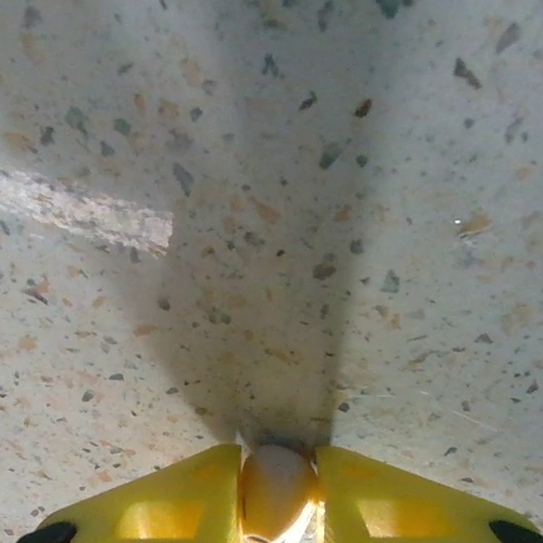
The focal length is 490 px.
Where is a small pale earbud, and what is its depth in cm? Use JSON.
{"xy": [277, 481], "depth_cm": 8.4}
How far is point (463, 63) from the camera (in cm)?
5.5
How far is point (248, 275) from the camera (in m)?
0.07
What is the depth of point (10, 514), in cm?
11.2
